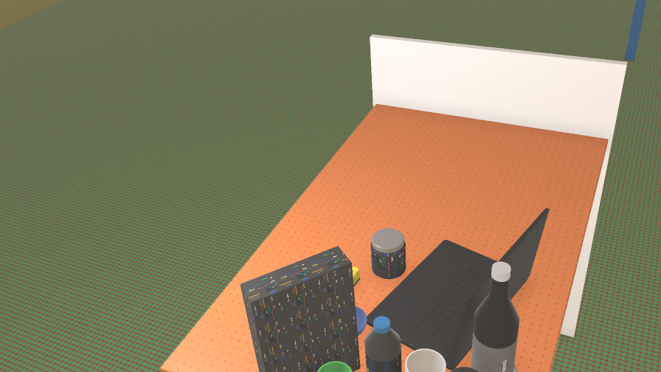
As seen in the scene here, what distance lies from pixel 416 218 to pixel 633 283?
134.4 cm

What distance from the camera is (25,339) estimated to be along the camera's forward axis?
2.579m

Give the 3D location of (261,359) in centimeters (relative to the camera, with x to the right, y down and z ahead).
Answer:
(-12.3, 30.9, 117.5)

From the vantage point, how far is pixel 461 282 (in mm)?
1456

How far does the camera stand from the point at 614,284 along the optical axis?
2.568 m

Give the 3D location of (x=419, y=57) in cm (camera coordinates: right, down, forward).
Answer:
(27.1, -39.1, 201.5)

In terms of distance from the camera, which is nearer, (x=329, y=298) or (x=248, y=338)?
(x=329, y=298)

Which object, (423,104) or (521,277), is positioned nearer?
(521,277)

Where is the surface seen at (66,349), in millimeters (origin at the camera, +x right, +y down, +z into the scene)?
(-1010, 624, 2521)

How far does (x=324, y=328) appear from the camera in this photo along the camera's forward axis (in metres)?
1.194

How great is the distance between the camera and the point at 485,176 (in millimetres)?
1797

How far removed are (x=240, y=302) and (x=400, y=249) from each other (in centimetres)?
37.6

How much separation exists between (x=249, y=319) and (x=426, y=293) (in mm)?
453

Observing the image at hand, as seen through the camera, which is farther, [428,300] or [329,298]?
[428,300]

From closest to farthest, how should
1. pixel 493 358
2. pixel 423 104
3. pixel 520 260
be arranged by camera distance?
1. pixel 493 358
2. pixel 520 260
3. pixel 423 104

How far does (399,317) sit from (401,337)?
57 mm

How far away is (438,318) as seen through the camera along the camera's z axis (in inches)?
54.15

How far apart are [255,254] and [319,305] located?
1.580 feet

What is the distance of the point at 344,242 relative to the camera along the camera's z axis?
1618mm

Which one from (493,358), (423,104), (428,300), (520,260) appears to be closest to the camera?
(493,358)

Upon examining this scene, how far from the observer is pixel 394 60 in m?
2.059

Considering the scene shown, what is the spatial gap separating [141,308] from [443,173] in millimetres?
1468

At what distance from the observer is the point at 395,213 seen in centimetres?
169.5
